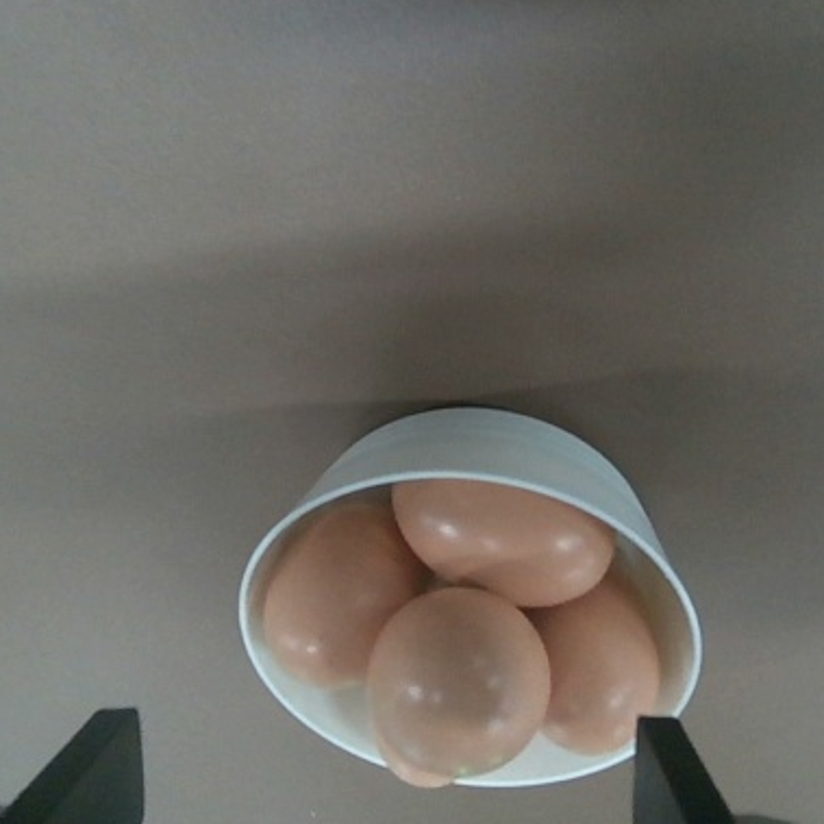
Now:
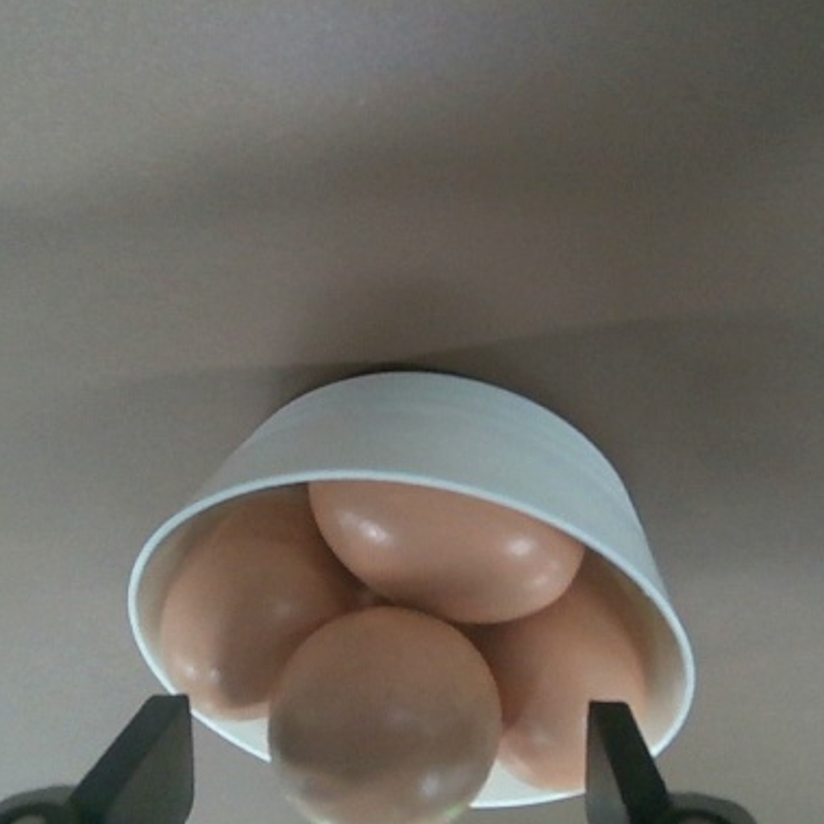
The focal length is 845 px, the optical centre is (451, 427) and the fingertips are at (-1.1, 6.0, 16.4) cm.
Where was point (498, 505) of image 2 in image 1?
[551, 498]
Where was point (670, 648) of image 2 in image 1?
[682, 636]
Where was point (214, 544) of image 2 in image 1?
[312, 542]
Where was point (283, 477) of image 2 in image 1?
[373, 480]
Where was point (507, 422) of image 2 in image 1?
[551, 444]
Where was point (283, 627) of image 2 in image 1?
[368, 609]
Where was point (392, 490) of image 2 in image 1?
[463, 486]
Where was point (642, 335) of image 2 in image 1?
[654, 381]
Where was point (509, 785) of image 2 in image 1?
[547, 749]
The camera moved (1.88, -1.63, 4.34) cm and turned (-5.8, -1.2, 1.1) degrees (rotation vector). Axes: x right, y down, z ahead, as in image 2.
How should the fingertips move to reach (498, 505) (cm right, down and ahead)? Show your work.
In image 1: (551, 498)
Lens distortion: small
With the camera's turn undone = (551, 498) rotated by (5.8, 1.2, -1.1) degrees = (569, 410)
Shift in y = 410 - 505 = -95 px
Pixels from centre = 410 - 427 = -17 px
Depth = (focal length * move down - pixels from centre * move ahead) / shift = (845 * (-1.63) - (-17) * 4.34) / (-95) = (-1377.35 - (-73.78)) / (-95) = -1303.57 / (-95) = 13.7 cm
Right of the camera = (x - centre x) * depth / focal length = (498 - 451) * 13.7 / 845 = 0.8 cm
Down from the camera = (y - centre y) * depth / focal length = (505 - 427) * 13.7 / 845 = 1.3 cm
Offset = (right, down, depth) - fingertips = (0.8, 1.3, 13.7) - (-1.1, 6.0, 16.4) = (1.9, -4.7, -2.7) cm
Is that point where the fingertips would close? no
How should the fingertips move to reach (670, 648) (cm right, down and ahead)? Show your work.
In image 1: (682, 636)
Lens distortion: small
With the camera's turn undone = (682, 636) rotated by (5.8, 1.2, -1.1) degrees = (700, 544)
Shift in y = 544 - 648 = -104 px
Pixels from centre = 544 - 427 = 117 px
Depth = (focal length * move down - pixels from centre * move ahead) / shift = (845 * (-1.63) - 117 * 4.34) / (-104) = (-1377.35 - 507.78) / (-104) = -1885.13 / (-104) = 18.1 cm
Right of the camera = (x - centre x) * depth / focal length = (670 - 451) * 18.1 / 845 = 4.7 cm
Down from the camera = (y - centre y) * depth / focal length = (648 - 427) * 18.1 / 845 = 4.7 cm
Offset = (right, down, depth) - fingertips = (4.7, 4.7, 18.1) - (-1.1, 6.0, 16.4) = (5.8, -1.3, 1.7) cm
Is that point where the fingertips would close? no
